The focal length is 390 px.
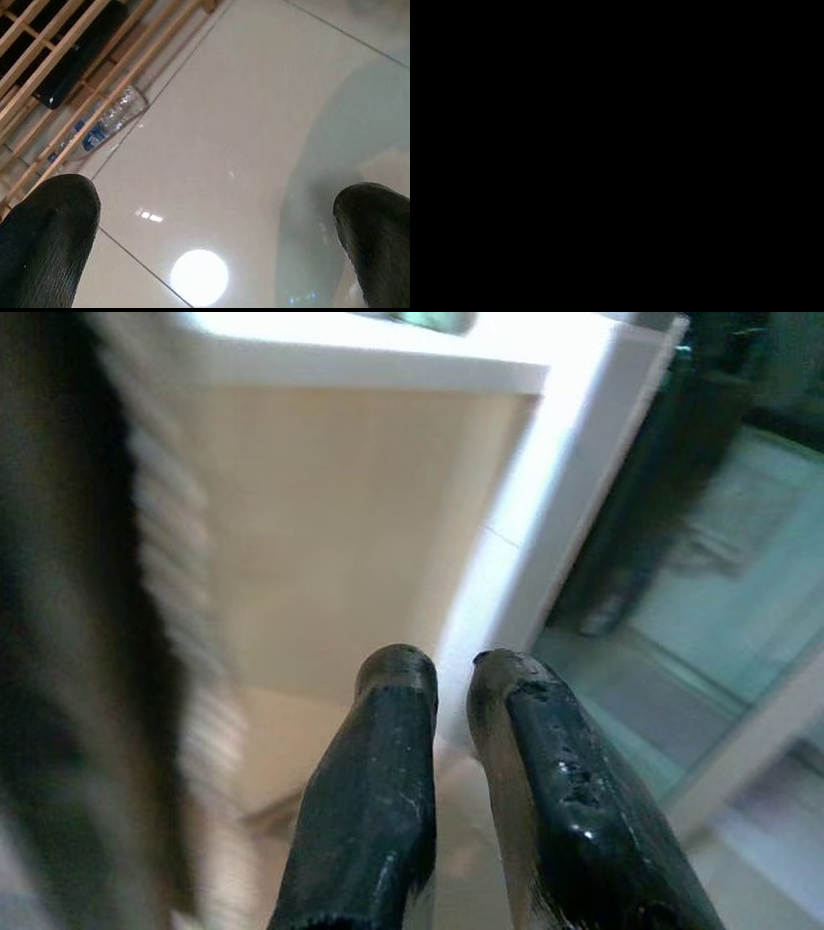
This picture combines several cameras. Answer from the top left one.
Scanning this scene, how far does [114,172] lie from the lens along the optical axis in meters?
0.72

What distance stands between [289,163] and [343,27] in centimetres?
26.7

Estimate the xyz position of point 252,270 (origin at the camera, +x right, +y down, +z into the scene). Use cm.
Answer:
(7.9, 19.6, 66.0)

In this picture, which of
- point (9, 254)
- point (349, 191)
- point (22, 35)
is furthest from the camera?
point (22, 35)

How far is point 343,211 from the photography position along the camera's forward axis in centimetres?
9.6

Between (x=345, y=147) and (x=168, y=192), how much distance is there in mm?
313

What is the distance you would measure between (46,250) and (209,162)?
2.088ft

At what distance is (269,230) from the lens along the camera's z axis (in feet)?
2.19

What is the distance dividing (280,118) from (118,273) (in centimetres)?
39.9

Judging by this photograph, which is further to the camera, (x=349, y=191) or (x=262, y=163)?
(x=262, y=163)

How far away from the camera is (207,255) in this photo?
0.67 m

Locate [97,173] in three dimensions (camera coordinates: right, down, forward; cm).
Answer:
(-20.1, 3.6, 73.1)

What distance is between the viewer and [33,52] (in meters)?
0.45

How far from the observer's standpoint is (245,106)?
0.71 meters

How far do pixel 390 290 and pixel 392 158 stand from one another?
64.0 centimetres

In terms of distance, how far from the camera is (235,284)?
66.0cm

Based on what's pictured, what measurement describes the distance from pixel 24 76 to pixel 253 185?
1.315ft

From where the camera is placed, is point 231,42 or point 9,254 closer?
point 9,254

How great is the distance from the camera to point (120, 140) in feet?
2.40

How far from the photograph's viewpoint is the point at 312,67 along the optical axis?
707mm

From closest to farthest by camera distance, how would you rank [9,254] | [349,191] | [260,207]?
[9,254], [349,191], [260,207]

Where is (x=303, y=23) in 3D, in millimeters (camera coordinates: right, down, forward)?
(178, -237, 723)

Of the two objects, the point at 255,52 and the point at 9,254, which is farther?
the point at 255,52
